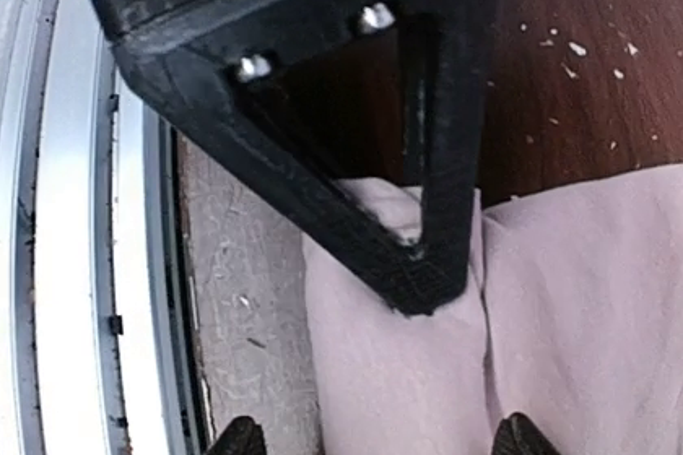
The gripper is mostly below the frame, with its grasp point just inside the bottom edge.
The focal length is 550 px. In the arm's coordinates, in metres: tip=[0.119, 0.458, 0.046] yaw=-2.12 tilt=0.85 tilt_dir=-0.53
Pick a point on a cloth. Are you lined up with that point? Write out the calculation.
Cloth: at (641, 312)
Spot straight below the gripper: (383, 437)
Error right in the picture ≈ 0.068 m
Error up in the picture ≈ 0.025 m
Picture right, in the arm's axes = (cos(yaw), sin(yaw)) = (cos(-2.12), sin(-2.12)) = (-0.522, -0.853)
Picture up, in the arm's axes = (-sin(yaw), cos(yaw)) = (0.853, -0.522)
Move = error right × picture right + error up × picture up = 0.068 × (-0.522, -0.853) + 0.025 × (0.853, -0.522) = (-0.014, -0.071) m
Target = tip + move = (0.119, 0.458) + (-0.014, -0.071) = (0.105, 0.387) m
Length of the move = √((-0.014)² + (-0.071)²) = 0.072 m
Lined up (within 0.02 m)? 0.072 ≥ 0.02, so no
